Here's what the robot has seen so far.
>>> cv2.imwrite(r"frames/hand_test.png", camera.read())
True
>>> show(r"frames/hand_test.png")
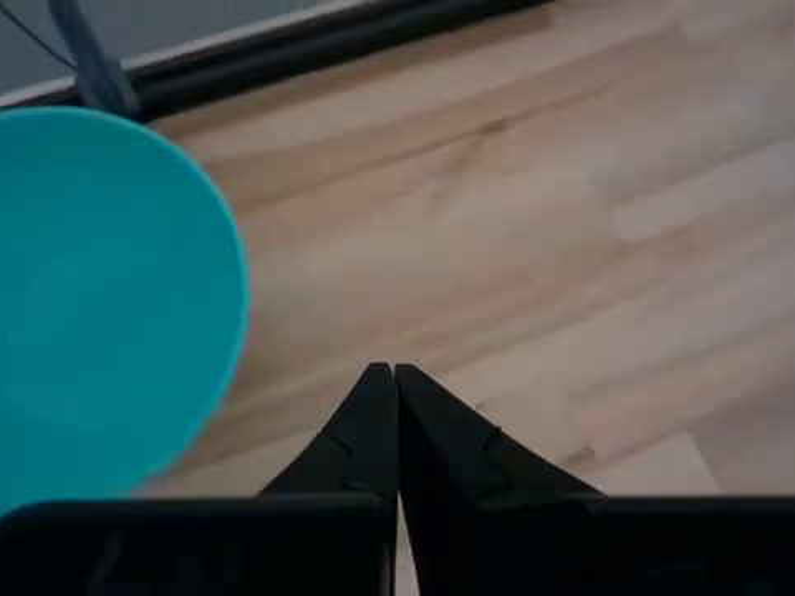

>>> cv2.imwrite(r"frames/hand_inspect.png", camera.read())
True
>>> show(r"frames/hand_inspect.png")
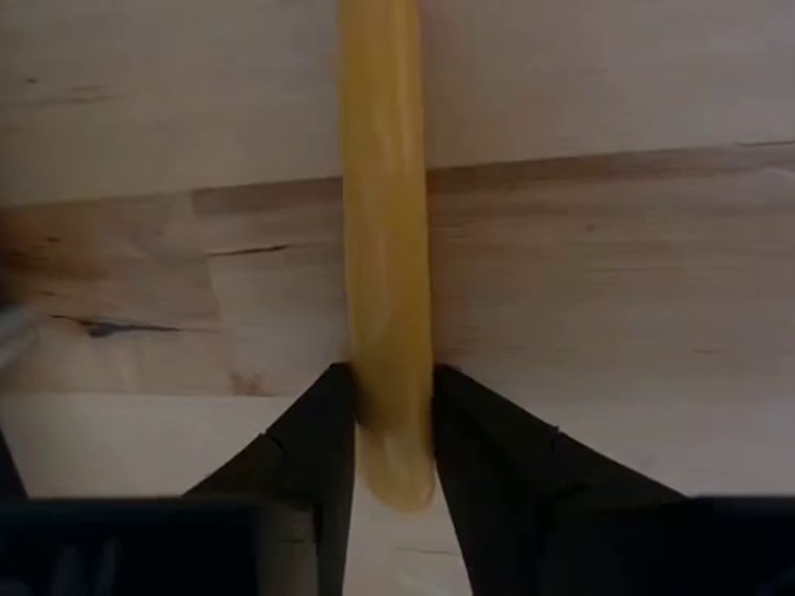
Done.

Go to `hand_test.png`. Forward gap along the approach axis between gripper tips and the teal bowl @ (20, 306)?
126 millimeters
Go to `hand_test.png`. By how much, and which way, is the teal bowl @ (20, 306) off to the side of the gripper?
156 millimeters left
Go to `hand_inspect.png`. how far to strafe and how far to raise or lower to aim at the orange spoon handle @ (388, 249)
3 millimeters left; 34 millimeters up
